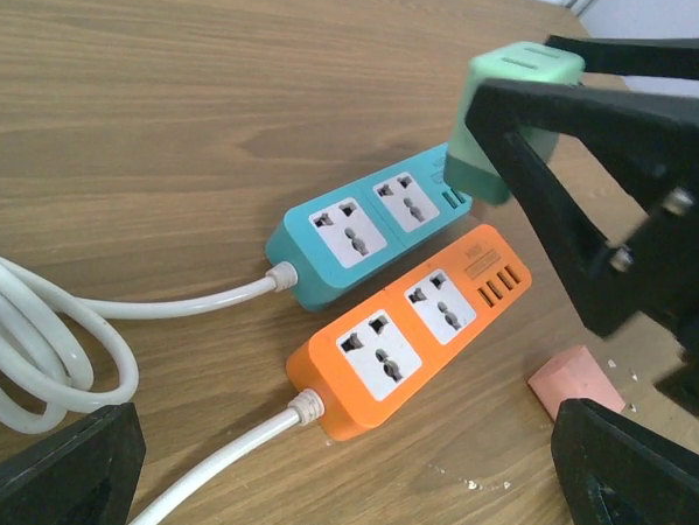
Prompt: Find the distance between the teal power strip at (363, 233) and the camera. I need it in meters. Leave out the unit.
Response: 0.242

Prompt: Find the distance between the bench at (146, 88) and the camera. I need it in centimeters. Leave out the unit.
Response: 26.3

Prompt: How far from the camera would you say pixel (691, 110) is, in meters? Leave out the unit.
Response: 0.100

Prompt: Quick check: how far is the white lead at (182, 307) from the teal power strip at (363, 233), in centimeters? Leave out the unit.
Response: 9.7

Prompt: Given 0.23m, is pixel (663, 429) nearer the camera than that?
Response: No.

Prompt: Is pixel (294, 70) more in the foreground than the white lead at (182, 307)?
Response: No.

